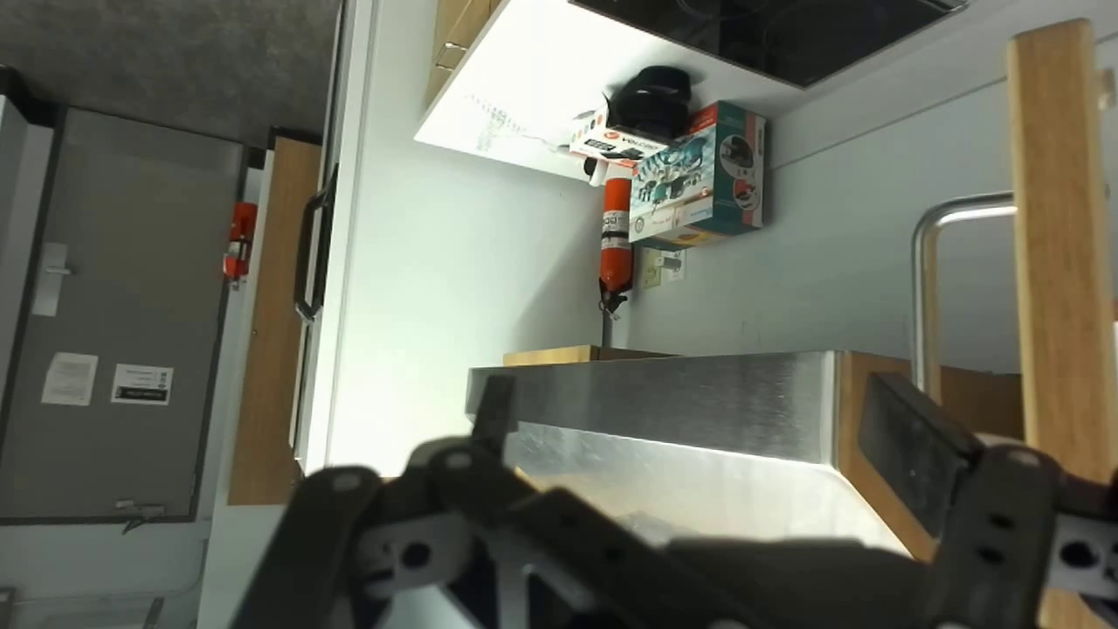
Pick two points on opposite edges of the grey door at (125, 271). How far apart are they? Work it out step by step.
Physical size ≈ 241.8 cm
Opposite edges: (91, 522), (146, 123)
Size in pixels = √((146 - 91)² + (522 - 123)²) = 403 px
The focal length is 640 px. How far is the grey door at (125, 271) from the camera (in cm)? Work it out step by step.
Depth = focal length × physical size / size in pixels = 640 × 241.8 / 403 = 384.0 cm
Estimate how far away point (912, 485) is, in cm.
13.6
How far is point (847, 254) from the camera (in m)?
1.154
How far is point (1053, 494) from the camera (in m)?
0.104
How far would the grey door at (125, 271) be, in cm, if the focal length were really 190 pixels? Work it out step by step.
Depth = focal length × physical size / size in pixels = 190 × 241.8 / 403 = 114.0 cm
